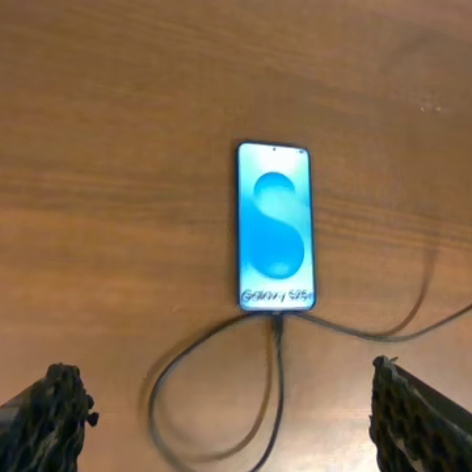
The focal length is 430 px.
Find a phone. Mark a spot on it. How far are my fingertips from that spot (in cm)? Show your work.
Where the fingertips would meet: at (227, 387), depth ≈ 9.5 cm
Phone: at (273, 164), depth ≈ 40.9 cm
Ahead = object depth - fingertip depth = 40.9 - 9.5 = 31.4 cm
Right of the fingertips ≈ 4.1 cm
Down from the fingertips ≈ -10.3 cm
Total distance = √(ahead² + right² + down²) = √(31.4² + 4.1² + (-10.3)²) = 33.3 cm
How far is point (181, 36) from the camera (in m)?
0.410
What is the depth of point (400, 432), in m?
0.087
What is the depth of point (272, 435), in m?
0.381
